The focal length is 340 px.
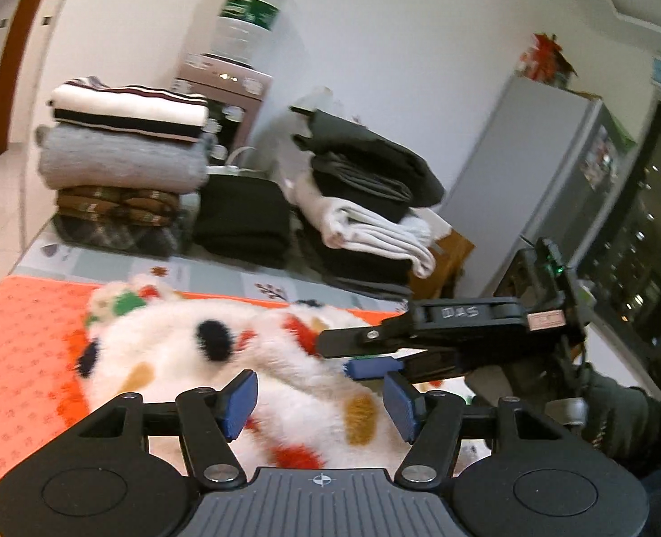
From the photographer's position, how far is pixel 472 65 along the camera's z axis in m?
1.226

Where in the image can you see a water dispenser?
(240, 73)

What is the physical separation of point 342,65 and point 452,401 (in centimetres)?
127.6

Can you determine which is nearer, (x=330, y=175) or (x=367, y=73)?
(x=330, y=175)

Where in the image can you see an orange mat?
(20,342)

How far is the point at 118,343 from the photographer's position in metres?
0.221

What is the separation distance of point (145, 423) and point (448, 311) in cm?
16.3

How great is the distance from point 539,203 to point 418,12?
918 mm

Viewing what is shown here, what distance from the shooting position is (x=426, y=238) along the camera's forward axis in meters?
0.798

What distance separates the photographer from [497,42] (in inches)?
46.26

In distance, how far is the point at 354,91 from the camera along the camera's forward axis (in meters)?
1.168

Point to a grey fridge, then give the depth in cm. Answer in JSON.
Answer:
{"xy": [542, 162], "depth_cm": 117.1}

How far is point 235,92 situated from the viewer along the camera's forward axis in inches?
33.26

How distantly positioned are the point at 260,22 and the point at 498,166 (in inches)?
45.98

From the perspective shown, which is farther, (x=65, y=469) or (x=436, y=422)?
(x=436, y=422)

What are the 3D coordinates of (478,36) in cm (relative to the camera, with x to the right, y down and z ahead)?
(66.8, -105.9, 113.8)

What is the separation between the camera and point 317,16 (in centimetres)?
94.4

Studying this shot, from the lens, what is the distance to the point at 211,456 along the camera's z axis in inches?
2.41

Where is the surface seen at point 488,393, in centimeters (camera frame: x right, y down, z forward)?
(11.9, 9.1, 21.7)

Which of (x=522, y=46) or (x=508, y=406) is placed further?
(x=522, y=46)
